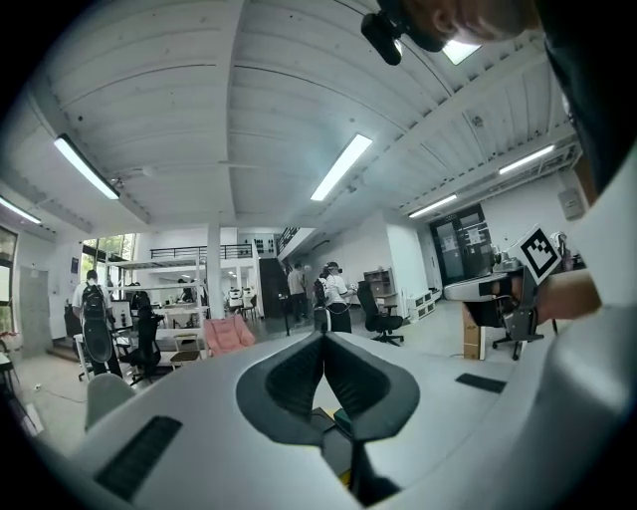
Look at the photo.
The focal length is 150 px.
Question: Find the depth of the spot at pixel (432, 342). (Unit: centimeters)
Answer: 190.6 cm

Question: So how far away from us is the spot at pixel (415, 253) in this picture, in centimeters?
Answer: 386.9 cm

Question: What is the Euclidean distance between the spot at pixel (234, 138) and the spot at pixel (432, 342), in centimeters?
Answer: 395.2 cm

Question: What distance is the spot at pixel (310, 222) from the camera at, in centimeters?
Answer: 366.5 cm

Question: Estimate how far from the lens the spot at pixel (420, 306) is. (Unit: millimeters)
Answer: 3154 mm

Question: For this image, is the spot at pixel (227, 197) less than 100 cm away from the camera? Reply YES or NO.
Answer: NO

